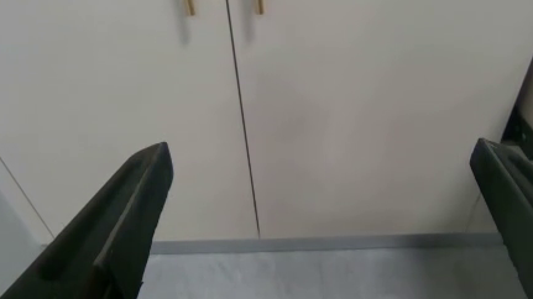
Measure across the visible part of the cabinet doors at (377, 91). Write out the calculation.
Real size ≈ 38.5 cm
Edges: (244, 91), (517, 91)
Size in pixels = 517 - 244 = 273 px
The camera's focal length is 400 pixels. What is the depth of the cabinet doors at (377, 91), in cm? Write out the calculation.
Depth = focal length × real size / size in pixels = 400 × 38.5 / 273 = 56.4 cm
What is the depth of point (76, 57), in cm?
51.3
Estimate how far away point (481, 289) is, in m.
0.794
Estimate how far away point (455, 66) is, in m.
0.536
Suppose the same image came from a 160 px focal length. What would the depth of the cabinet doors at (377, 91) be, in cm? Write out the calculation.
Depth = focal length × real size / size in pixels = 160 × 38.5 / 273 = 22.6 cm
